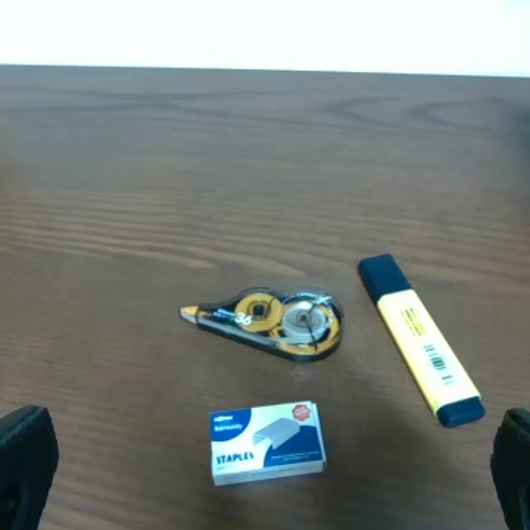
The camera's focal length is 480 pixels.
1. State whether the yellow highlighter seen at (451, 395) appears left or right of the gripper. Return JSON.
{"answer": "right"}
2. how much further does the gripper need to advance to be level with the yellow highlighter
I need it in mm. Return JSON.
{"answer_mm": 116}
